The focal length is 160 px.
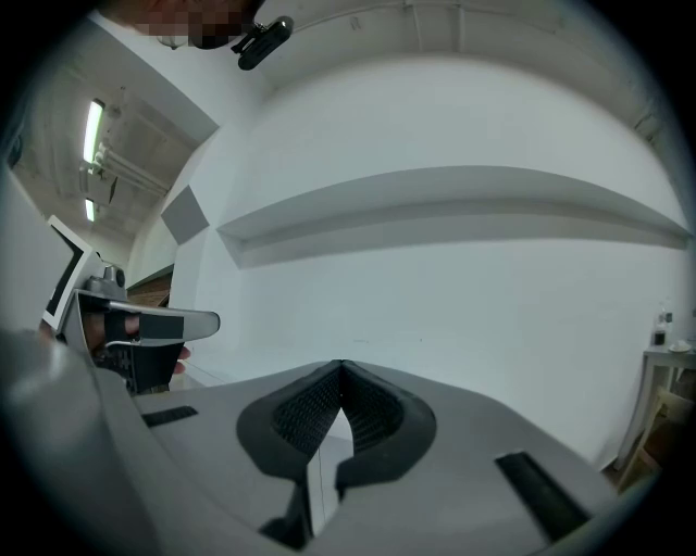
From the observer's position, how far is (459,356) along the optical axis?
1.250 ft

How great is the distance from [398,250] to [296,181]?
39.9 cm

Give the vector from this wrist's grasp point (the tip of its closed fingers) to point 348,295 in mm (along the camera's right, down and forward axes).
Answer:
(14, -2, 409)

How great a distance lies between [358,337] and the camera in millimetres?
479

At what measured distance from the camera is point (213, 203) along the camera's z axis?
1.882ft

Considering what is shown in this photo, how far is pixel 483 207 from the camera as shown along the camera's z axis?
1.437 feet

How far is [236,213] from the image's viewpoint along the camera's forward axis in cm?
55.1

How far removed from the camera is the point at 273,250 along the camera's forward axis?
0.654 meters

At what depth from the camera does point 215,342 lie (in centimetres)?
54.3

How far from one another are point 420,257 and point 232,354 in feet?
2.751

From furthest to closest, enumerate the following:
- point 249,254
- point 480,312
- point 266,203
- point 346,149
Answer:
point 249,254, point 266,203, point 346,149, point 480,312

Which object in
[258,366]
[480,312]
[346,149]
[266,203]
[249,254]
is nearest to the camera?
[480,312]

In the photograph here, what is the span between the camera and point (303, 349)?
0.521 m

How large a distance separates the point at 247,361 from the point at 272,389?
0.702m

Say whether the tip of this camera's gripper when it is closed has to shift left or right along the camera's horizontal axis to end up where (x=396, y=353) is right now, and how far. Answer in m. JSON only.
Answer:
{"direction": "right", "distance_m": 0.150}

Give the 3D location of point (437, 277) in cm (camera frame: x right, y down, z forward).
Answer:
(26.9, -0.7, 44.7)

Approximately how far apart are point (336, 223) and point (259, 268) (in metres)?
0.382

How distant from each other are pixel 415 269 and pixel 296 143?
66.7 cm

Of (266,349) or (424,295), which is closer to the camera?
(424,295)

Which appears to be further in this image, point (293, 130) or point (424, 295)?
point (293, 130)

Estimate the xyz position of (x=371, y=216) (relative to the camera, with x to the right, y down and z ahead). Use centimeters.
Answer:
(8.8, -22.2, 55.2)

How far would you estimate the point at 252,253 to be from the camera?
2.269ft

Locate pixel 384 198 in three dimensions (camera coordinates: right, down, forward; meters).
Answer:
(0.123, -0.263, 0.489)

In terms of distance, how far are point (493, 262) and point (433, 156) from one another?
13.96 inches

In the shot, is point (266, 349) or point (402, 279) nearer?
point (402, 279)

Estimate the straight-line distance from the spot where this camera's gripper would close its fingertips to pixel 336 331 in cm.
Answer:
41.1

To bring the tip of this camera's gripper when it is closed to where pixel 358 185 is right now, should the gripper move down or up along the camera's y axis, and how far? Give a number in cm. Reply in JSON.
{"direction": "up", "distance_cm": 32.6}
